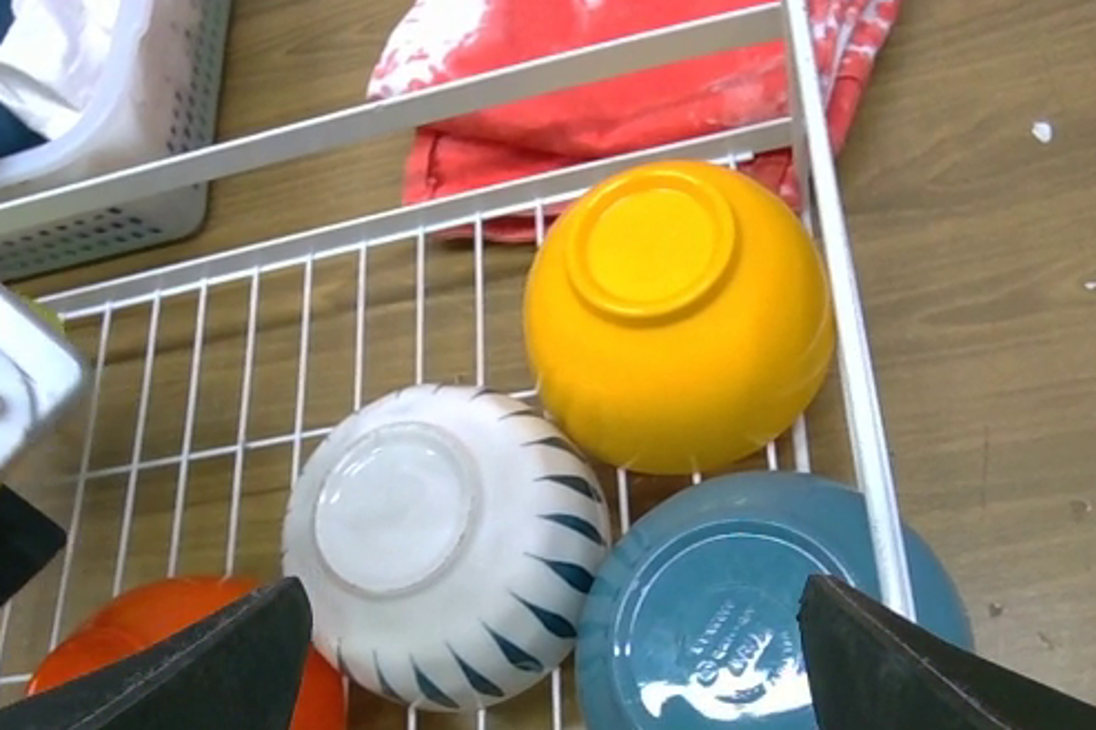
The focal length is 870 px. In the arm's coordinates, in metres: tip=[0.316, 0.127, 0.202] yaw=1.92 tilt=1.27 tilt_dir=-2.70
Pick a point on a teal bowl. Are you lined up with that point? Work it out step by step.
Teal bowl: pixel (695, 693)
Spot straight below the gripper: (659, 686)
Offset right in the picture: about 0.010 m
Offset up in the picture: about -0.002 m
Picture right, in the arm's axes = (cos(yaw), sin(yaw)) = (cos(1.92), sin(1.92)) = (-0.342, 0.940)
Picture up, in the arm's axes = (-sin(yaw), cos(yaw)) = (-0.940, -0.342)
Move = offset right * picture right + offset up * picture up = 0.010 * (-0.342, 0.940) + (-0.002) * (-0.940, -0.342) = (-0.002, 0.010) m
Target = tip + move = (0.316, 0.127) + (-0.002, 0.010) = (0.314, 0.137) m
Distance to move = sqrt((-0.002)^2 + 0.010^2) = 0.010 m
Lined up (within 0.02 m)? 0.010 < 0.02, so yes
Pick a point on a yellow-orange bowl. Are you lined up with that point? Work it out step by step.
Yellow-orange bowl: pixel (680, 325)
Spot straight below the gripper: (659, 686)
Offset right in the picture: about 0.012 m
Offset up in the picture: about 0.104 m
Picture right, in the arm's axes = (cos(yaw), sin(yaw)) = (cos(1.92), sin(1.92)) = (-0.342, 0.940)
Picture up, in the arm's axes = (-sin(yaw), cos(yaw)) = (-0.940, -0.342)
Move = offset right * picture right + offset up * picture up = 0.012 * (-0.342, 0.940) + 0.104 * (-0.940, -0.342) = (-0.102, -0.024) m
Target = tip + move = (0.316, 0.127) + (-0.102, -0.024) = (0.214, 0.103) m
Distance to move = sqrt((-0.102)^2 + (-0.024)^2) = 0.105 m
Lined up (within 0.02 m)? 0.105 >= 0.02, so no
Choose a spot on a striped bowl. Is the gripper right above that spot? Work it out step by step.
Striped bowl: pixel (449, 520)
Spot straight below the gripper: (659, 686)
Offset right in the picture: about -0.059 m
Offset up in the picture: about 0.050 m
Picture right, in the arm's axes = (cos(yaw), sin(yaw)) = (cos(1.92), sin(1.92)) = (-0.342, 0.940)
Picture up, in the arm's axes = (-sin(yaw), cos(yaw)) = (-0.940, -0.342)
Move = offset right * picture right + offset up * picture up = -0.059 * (-0.342, 0.940) + 0.050 * (-0.940, -0.342) = (-0.027, -0.073) m
Target = tip + move = (0.316, 0.127) + (-0.027, -0.073) = (0.289, 0.054) m
Distance to move = sqrt((-0.027)^2 + (-0.073)^2) = 0.078 m
Lined up (within 0.02 m)? 0.078 >= 0.02, so no
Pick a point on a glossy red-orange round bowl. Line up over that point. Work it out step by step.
Glossy red-orange round bowl: pixel (151, 613)
Spot straight below the gripper: (659, 686)
Offset right in the picture: about -0.171 m
Offset up in the picture: about 0.033 m
Picture right, in the arm's axes = (cos(yaw), sin(yaw)) = (cos(1.92), sin(1.92)) = (-0.342, 0.940)
Picture up, in the arm's axes = (-sin(yaw), cos(yaw)) = (-0.940, -0.342)
Move = offset right * picture right + offset up * picture up = -0.171 * (-0.342, 0.940) + 0.033 * (-0.940, -0.342) = (0.027, -0.172) m
Target = tip + move = (0.316, 0.127) + (0.027, -0.172) = (0.343, -0.045) m
Distance to move = sqrt(0.027^2 + (-0.172)^2) = 0.174 m
Already lined up (within 0.02 m)? 0.174 >= 0.02, so no
